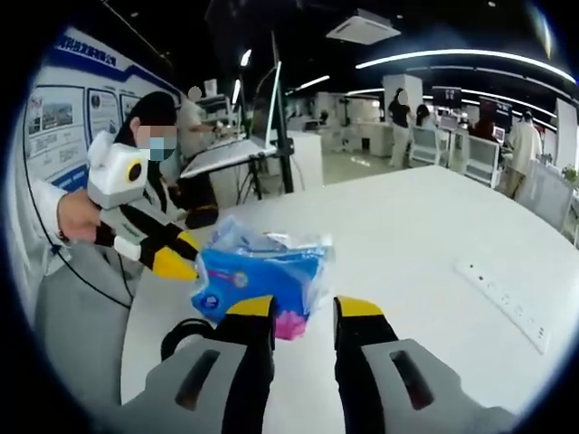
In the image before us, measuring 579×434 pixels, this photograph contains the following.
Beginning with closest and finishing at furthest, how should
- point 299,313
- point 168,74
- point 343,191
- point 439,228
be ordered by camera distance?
point 299,313, point 439,228, point 343,191, point 168,74

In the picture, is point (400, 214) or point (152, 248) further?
point (400, 214)

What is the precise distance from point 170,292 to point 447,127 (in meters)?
3.67

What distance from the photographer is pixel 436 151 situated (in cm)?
201.1

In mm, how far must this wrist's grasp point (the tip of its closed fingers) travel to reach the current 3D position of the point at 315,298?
13

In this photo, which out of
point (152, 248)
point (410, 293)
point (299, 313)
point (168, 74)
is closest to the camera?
point (299, 313)

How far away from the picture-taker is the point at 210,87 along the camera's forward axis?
328.9cm

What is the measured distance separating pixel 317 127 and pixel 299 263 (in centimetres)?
489.1

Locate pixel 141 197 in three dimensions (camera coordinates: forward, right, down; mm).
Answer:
(187, -208, -18)

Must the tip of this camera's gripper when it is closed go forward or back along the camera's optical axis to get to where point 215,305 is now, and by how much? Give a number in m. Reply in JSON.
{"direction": "forward", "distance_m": 0.032}

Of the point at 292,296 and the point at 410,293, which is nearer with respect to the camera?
the point at 292,296

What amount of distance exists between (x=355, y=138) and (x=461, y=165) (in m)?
2.63

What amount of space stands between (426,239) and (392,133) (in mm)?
3918

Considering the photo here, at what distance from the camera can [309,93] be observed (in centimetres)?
457.5

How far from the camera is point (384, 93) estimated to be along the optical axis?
4.11m

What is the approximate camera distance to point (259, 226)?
43.4 cm

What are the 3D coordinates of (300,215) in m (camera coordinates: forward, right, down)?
(0.463, 0.002, 0.011)

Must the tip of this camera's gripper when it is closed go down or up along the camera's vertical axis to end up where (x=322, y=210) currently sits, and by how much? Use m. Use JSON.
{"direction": "up", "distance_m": 0.058}

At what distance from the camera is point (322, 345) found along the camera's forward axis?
184 millimetres

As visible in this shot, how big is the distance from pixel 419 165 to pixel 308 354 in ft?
9.45

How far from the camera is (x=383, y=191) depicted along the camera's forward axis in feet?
1.80

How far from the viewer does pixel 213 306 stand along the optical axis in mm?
158

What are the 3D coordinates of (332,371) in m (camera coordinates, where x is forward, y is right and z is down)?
(0.152, 0.035, 0.175)

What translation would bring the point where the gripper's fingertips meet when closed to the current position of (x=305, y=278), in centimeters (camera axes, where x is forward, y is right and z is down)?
(1.6, -0.7, -0.3)

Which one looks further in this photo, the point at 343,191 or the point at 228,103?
the point at 228,103

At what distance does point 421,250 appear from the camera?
0.30 meters

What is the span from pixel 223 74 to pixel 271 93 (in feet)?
15.75
